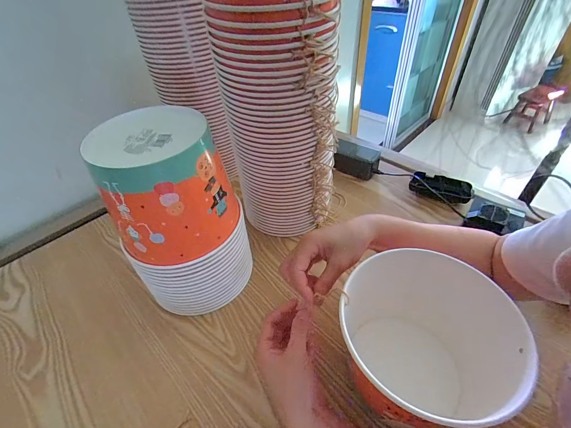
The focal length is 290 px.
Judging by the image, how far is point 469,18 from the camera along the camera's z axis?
2.02m

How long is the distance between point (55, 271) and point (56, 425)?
25.4 centimetres

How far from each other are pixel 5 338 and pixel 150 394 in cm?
24.2

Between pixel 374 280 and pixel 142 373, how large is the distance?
324 mm

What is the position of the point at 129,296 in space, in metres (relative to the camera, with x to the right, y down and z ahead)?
(-0.245, 0.129, 0.459)

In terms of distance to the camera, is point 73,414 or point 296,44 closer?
point 296,44

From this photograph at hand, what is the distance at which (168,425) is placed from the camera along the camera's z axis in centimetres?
32.8

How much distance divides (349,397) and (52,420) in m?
0.35

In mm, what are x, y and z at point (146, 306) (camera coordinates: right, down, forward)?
(-211, 140, 444)

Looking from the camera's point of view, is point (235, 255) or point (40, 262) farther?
point (40, 262)

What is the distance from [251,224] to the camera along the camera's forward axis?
536mm

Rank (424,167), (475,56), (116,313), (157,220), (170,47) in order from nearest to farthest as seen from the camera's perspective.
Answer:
(157,220), (116,313), (170,47), (424,167), (475,56)

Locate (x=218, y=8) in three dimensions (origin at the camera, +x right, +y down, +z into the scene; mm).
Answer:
(-70, -212, 302)

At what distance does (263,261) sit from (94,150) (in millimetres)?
287

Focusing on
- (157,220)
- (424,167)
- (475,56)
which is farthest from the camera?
(475,56)

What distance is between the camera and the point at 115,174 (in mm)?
273

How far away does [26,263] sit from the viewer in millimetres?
513

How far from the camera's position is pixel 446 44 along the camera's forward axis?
2.02 meters

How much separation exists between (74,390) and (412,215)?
0.58m

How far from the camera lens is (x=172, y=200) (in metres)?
0.30

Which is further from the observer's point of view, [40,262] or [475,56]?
[475,56]

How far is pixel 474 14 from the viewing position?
2018mm

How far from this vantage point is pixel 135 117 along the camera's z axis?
34.6cm
